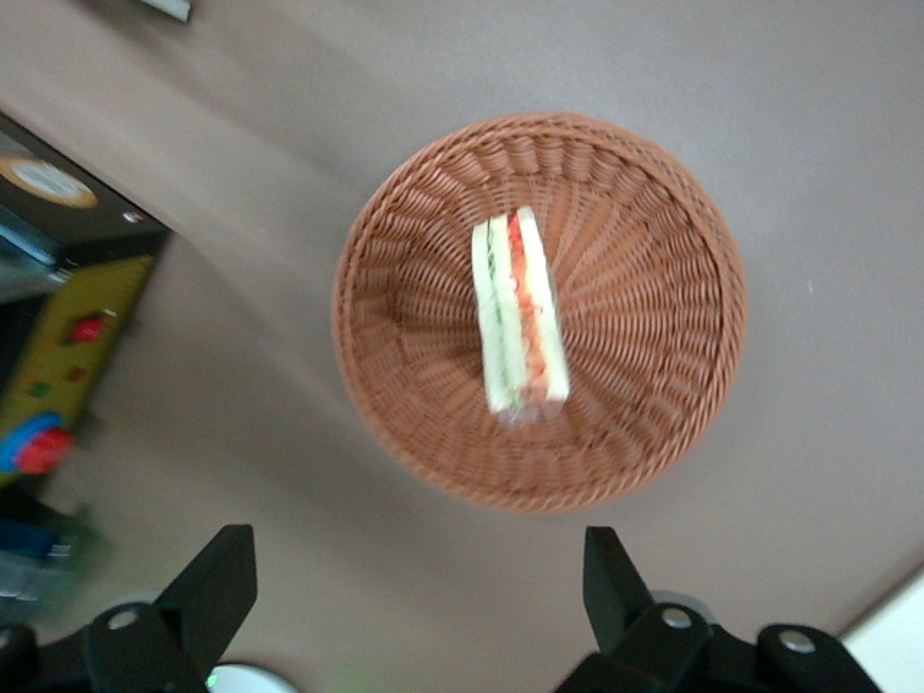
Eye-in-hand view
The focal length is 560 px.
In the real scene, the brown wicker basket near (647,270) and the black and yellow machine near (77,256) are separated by 39.9 cm, point to point.
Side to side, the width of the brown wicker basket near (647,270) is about 29.0 cm.
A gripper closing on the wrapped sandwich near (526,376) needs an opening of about 5.1 cm.
